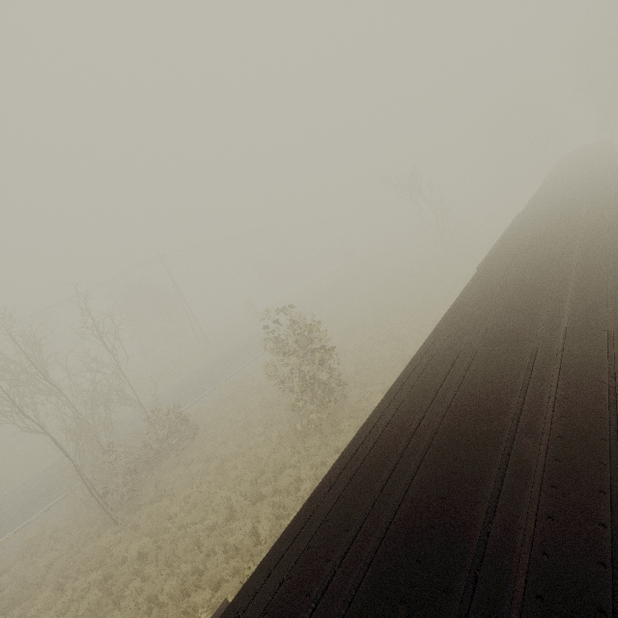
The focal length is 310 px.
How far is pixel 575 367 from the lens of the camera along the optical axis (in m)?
4.23

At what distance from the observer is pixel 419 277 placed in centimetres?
2914

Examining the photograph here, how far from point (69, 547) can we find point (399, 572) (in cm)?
1744

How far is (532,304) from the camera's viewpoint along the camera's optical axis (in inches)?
237

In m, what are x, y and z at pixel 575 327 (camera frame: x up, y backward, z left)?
(-0.30, -4.99, -4.30)

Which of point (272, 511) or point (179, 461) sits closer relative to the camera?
point (272, 511)

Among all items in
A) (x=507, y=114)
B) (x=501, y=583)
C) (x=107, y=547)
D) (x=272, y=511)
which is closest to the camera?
(x=501, y=583)

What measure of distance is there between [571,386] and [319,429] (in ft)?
38.7

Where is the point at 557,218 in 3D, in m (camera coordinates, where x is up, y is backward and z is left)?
(3.10, -10.62, -8.55)

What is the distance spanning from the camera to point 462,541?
2758mm

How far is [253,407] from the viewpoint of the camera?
59.8 feet

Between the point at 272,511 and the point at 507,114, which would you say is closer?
the point at 272,511

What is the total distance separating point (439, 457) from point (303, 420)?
10569 millimetres

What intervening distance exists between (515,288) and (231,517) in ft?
40.4

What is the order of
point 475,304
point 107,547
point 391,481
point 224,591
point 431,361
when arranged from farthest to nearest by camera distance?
point 107,547 → point 224,591 → point 475,304 → point 431,361 → point 391,481

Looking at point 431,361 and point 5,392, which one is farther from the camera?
point 5,392

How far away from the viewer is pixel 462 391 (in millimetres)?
4555

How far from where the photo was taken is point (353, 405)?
14.8 meters

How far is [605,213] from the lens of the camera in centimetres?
955

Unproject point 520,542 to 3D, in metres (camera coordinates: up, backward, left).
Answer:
(-1.98, -2.62, -1.80)
